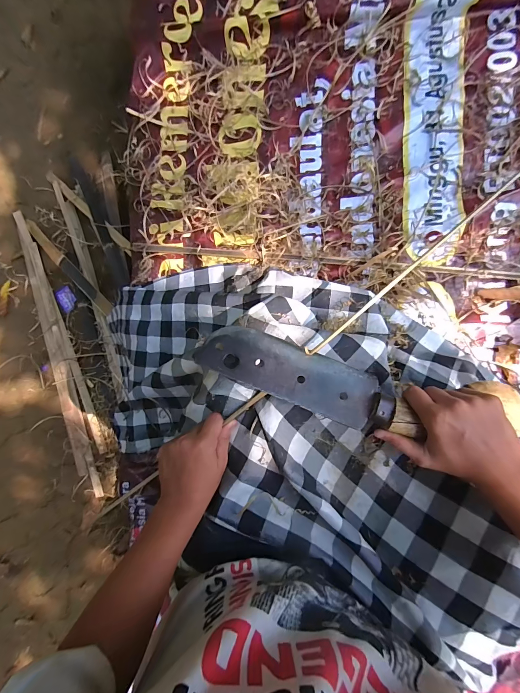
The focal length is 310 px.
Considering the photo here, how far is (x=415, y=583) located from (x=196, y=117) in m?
0.816

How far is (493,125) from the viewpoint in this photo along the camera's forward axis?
1.875ft

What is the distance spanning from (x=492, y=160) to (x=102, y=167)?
108.0cm

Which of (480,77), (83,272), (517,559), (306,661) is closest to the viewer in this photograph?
(306,661)

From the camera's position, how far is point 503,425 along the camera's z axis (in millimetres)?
314

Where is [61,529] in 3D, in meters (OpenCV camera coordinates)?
(-0.722, 0.665, 1.057)

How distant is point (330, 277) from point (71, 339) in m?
0.908

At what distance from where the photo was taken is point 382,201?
0.569 metres

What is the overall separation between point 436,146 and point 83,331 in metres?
1.065

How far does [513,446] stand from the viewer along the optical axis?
30.6 cm

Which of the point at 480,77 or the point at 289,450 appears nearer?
the point at 289,450

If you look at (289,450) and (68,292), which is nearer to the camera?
(289,450)

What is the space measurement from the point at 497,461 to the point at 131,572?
15.26 inches

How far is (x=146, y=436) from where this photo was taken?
1.881 ft

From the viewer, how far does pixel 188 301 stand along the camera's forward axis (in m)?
0.516

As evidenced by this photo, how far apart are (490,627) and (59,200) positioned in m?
1.400

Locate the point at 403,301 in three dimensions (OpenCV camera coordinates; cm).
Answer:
(24.9, -7.7, 55.5)

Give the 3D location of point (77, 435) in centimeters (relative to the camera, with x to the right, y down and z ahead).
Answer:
(-63.4, 31.2, 102.8)

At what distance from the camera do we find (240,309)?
46.6cm

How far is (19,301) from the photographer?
1.051m

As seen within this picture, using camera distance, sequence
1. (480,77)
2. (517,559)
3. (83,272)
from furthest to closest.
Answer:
1. (83,272)
2. (480,77)
3. (517,559)

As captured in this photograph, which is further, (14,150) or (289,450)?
(14,150)

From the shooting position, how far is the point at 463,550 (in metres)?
0.359
